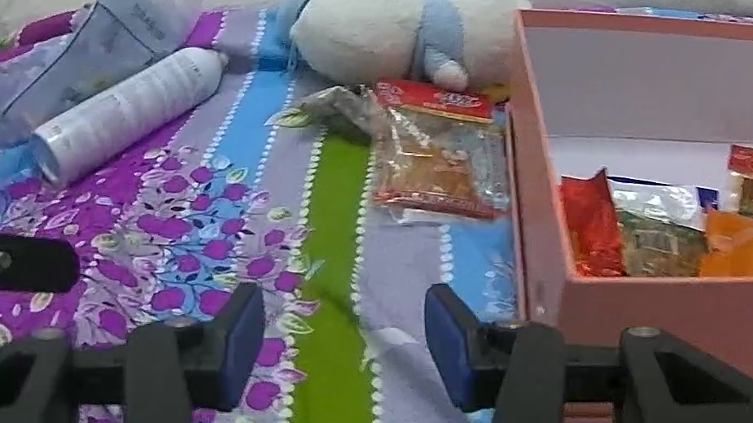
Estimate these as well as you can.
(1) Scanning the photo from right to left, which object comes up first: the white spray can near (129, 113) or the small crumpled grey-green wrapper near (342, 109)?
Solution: the small crumpled grey-green wrapper
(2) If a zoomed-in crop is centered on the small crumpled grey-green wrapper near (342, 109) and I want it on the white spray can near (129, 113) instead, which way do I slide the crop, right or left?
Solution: left
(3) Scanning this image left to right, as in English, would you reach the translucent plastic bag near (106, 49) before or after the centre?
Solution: before
